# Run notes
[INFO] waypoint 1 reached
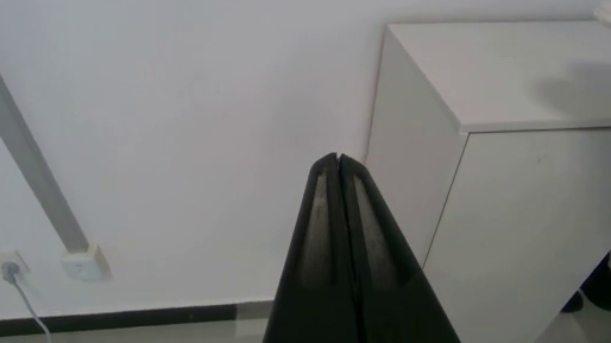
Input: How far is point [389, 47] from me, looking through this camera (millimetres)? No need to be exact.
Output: 513
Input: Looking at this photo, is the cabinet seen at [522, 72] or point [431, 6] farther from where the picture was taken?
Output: point [431, 6]
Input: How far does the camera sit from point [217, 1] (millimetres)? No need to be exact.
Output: 500
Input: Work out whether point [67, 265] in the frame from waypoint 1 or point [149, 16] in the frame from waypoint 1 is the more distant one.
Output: point [67, 265] in the frame from waypoint 1
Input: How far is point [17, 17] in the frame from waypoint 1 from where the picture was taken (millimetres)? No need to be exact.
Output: 488
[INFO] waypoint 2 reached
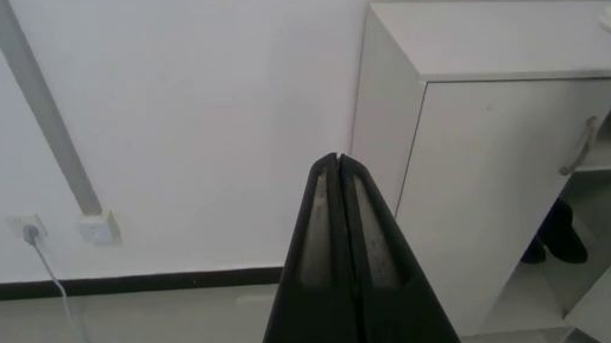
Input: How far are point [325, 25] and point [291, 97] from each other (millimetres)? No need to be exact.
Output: 136
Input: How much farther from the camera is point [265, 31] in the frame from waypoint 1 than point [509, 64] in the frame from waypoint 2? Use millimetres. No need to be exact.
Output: 114
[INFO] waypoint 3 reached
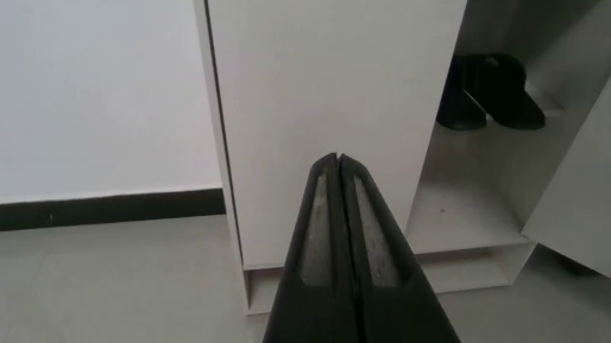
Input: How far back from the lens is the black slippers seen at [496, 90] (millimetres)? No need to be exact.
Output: 556
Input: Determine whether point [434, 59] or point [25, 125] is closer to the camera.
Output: point [434, 59]
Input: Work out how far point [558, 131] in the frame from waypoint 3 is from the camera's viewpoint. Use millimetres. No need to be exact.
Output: 553
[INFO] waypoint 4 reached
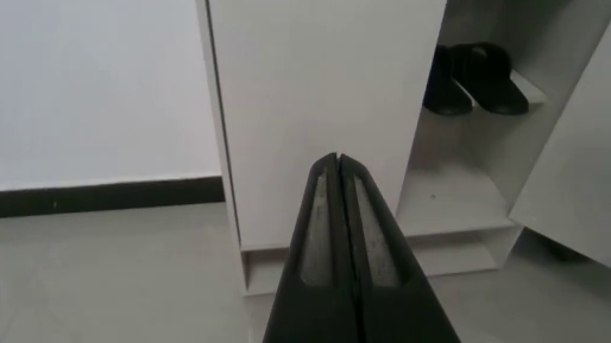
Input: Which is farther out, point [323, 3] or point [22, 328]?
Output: point [22, 328]
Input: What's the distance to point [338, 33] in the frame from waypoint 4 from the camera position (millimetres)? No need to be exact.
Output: 383
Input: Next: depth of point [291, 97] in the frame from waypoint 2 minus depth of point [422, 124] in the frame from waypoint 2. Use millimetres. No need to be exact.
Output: 274
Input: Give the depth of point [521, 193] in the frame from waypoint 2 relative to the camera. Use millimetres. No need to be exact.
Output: 527
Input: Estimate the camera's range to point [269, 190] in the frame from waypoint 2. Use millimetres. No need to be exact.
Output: 836
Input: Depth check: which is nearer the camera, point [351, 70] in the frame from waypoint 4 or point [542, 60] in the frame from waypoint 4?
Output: point [351, 70] in the frame from waypoint 4
